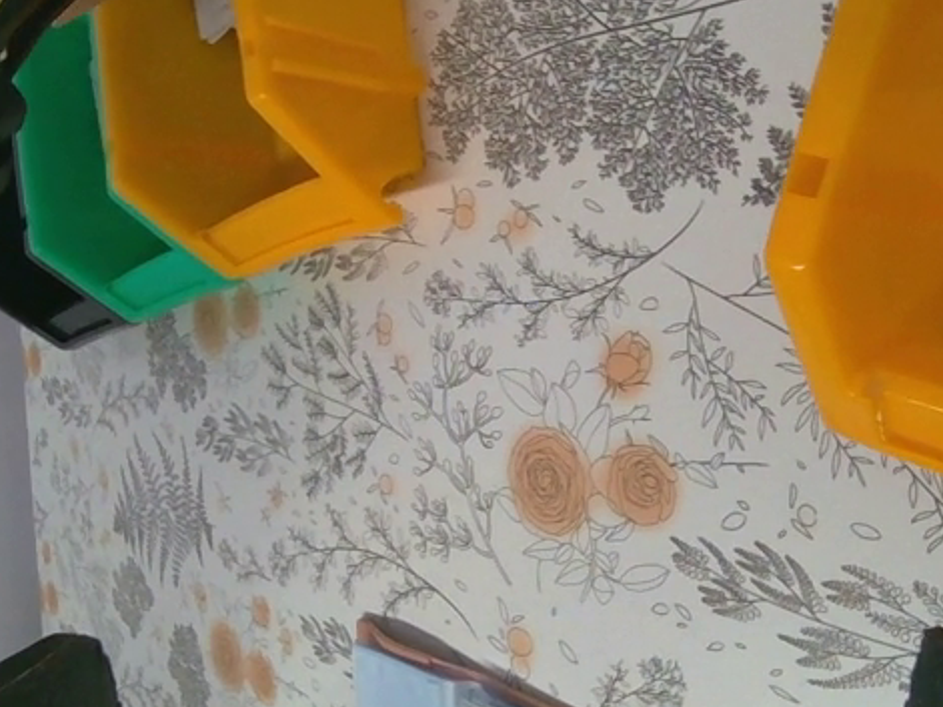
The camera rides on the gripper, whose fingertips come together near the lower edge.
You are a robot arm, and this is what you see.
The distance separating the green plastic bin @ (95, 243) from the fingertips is 43.9 centimetres.
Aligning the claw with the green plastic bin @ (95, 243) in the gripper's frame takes 23.1 centimetres to the left and 6.3 centimetres down.
